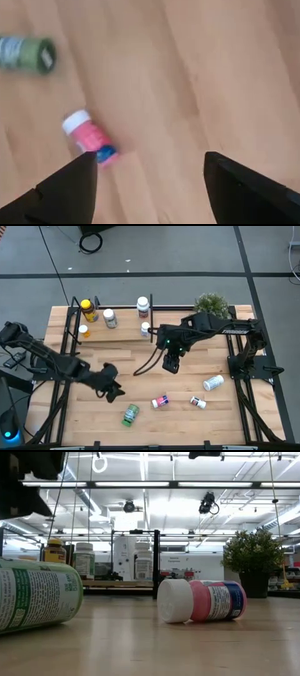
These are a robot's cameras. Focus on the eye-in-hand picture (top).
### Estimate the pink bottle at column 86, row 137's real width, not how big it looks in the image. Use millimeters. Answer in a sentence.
Edge to edge, the pink bottle at column 86, row 137 spans 36 mm.

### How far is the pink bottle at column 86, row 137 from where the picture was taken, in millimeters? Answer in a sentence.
Measured from the camera, the pink bottle at column 86, row 137 is 361 mm away.

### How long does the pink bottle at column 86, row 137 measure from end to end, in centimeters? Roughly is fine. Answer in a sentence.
Along its longest axis, the pink bottle at column 86, row 137 measures 8 cm.

